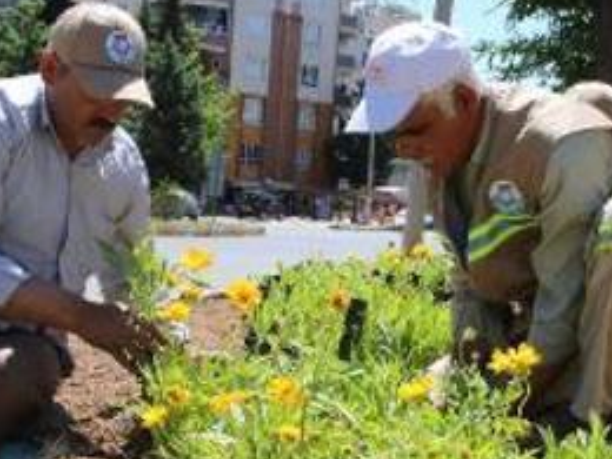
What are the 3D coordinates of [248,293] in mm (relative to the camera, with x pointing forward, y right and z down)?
(3597, -147, 163)

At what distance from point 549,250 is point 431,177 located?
1.69ft

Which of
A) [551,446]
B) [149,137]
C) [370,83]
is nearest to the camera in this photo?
[551,446]

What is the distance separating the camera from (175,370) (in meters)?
3.31

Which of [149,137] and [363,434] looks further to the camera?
[149,137]

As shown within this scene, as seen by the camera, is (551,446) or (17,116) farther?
(17,116)

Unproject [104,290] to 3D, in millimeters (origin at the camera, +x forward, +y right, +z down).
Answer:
(4070, -578, 178)

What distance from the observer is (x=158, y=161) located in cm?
5833

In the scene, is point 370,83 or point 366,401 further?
point 370,83

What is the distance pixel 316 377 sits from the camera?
3.21 metres

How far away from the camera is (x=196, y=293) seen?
153 inches

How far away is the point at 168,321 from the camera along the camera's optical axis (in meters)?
3.73

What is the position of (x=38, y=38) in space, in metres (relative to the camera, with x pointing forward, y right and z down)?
(53.47, -9.91, -7.04)

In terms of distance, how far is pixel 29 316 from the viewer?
3.56m

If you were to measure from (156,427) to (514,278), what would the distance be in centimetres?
115

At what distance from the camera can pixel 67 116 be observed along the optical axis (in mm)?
3860

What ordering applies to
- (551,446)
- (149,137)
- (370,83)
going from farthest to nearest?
(149,137)
(370,83)
(551,446)

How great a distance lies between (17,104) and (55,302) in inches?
25.5

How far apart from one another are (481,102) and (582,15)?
8469 millimetres

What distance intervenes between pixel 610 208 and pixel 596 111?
0.45 meters

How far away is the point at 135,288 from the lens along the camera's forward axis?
12.4 feet

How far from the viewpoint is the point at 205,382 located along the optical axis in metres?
3.27

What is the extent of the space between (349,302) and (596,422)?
2356 millimetres
